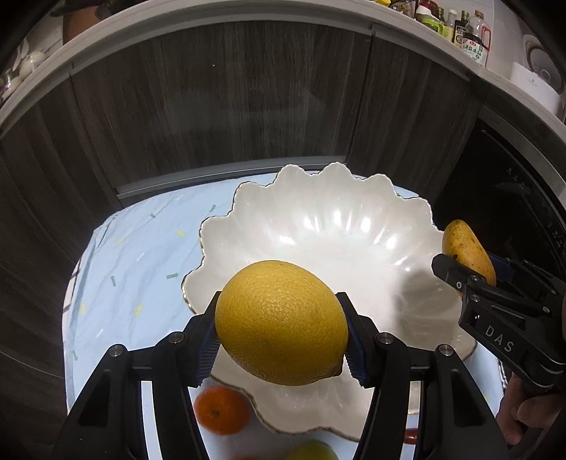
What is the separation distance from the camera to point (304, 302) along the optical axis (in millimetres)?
73

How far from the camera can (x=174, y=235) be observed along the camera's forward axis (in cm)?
26.9

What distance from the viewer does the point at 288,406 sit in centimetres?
12.6

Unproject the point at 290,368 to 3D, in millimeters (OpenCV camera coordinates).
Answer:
(4, 45, 68)

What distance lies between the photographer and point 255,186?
0.24m

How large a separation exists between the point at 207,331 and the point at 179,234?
0.737 ft

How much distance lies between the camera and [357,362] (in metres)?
0.07

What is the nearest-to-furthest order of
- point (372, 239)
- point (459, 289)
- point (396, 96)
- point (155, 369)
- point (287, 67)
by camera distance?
point (155, 369)
point (459, 289)
point (372, 239)
point (287, 67)
point (396, 96)

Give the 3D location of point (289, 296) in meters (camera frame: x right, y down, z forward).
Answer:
(0.003, 0.019, 0.073)

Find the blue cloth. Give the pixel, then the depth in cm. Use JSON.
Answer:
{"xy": [134, 255], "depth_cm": 24.5}

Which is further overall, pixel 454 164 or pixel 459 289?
pixel 454 164

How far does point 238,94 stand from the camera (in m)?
0.34

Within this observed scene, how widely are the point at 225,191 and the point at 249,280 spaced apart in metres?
0.27

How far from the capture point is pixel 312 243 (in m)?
0.26

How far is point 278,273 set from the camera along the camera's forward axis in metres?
0.08

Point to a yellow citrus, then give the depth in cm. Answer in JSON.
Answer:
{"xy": [281, 322], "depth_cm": 6.8}

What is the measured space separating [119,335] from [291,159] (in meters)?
0.47

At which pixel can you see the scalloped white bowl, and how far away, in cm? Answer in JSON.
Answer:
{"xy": [318, 198], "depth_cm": 26.6}

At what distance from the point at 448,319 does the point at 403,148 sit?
0.50 m

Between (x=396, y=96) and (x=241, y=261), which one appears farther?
(x=396, y=96)

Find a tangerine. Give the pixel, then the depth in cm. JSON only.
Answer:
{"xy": [221, 410], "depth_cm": 12.6}
